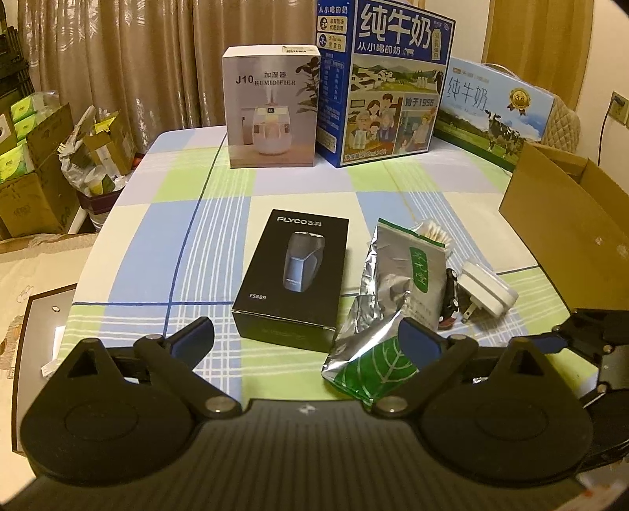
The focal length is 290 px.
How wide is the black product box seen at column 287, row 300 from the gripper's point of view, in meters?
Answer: 0.08 m
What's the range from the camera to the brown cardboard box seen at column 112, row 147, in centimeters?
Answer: 75 cm
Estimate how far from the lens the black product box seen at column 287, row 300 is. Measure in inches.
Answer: 9 in
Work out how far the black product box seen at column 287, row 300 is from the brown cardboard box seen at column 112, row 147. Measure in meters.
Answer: 0.89 m
